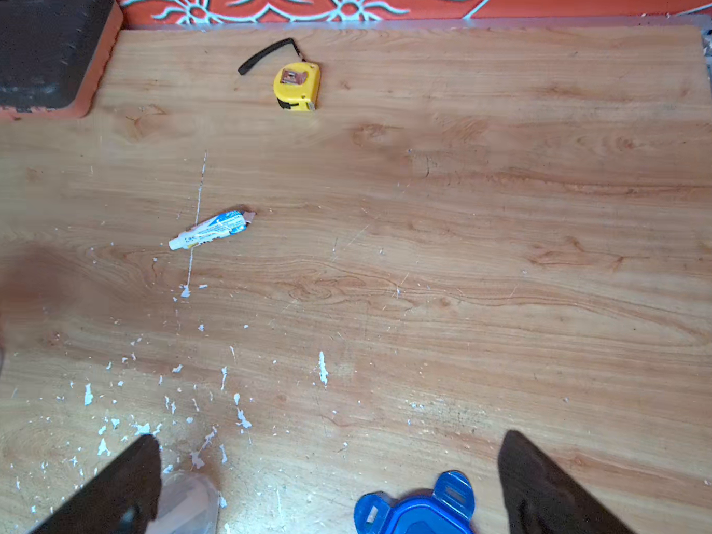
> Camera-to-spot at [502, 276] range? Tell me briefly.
Roughly 0.359 meters from the viewpoint.
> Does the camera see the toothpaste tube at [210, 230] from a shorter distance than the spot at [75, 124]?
Yes
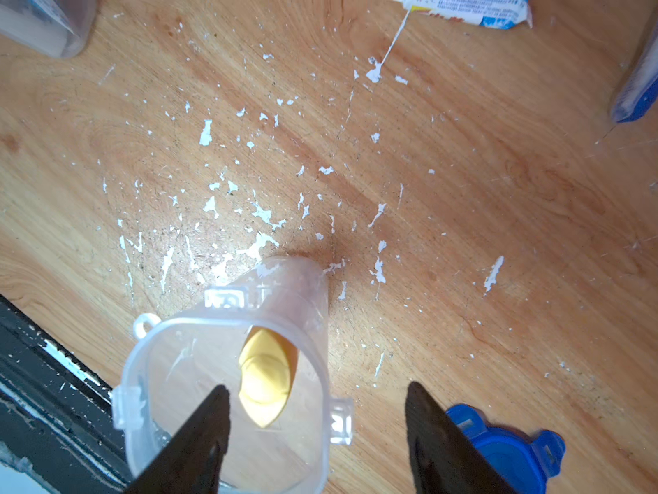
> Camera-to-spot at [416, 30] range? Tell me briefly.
Roughly 0.204 meters from the viewpoint.
